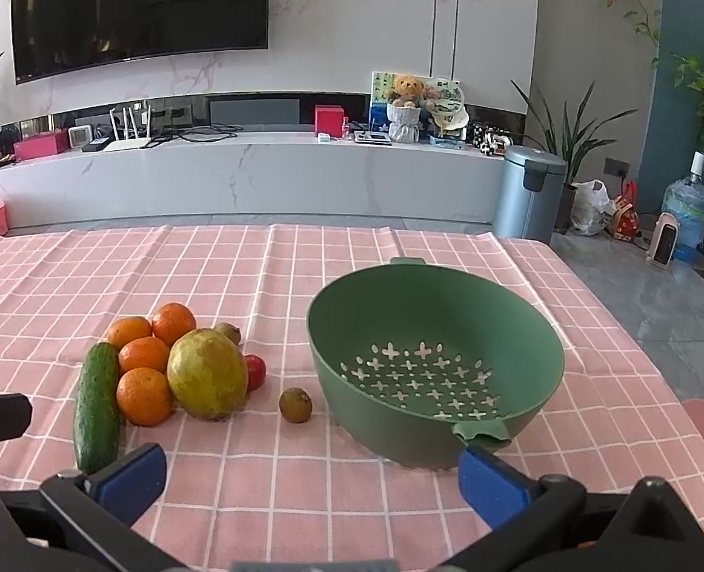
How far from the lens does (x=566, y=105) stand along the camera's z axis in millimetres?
1897

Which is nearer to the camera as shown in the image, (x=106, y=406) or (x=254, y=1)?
(x=106, y=406)

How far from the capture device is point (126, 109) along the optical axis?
172.6 centimetres

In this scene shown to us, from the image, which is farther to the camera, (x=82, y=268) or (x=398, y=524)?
(x=82, y=268)

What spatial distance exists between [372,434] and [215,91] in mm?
1873

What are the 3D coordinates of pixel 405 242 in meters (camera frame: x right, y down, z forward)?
(0.077, -0.064, 0.649)

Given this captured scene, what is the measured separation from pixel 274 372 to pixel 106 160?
5.458 ft

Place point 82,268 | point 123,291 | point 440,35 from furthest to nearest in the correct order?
point 440,35, point 82,268, point 123,291

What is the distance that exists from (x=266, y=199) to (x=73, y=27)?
3.936 ft

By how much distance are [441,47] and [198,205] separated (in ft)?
4.048

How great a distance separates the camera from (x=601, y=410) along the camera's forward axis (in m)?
0.364

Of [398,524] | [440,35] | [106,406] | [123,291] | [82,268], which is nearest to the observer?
[398,524]

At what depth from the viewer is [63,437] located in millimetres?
291

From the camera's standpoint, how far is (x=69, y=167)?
5.289 feet

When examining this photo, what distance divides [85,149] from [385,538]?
198.6cm

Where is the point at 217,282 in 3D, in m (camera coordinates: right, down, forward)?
(-0.157, -0.006, 0.516)

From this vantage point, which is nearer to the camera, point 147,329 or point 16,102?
point 147,329

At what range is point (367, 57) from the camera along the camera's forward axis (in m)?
1.760

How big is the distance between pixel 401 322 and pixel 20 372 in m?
0.371

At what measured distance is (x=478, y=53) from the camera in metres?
1.763

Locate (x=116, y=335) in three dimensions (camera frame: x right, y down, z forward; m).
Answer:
(-0.212, 0.041, 0.367)

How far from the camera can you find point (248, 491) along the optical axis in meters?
0.274

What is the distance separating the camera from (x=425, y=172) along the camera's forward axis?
177.6cm
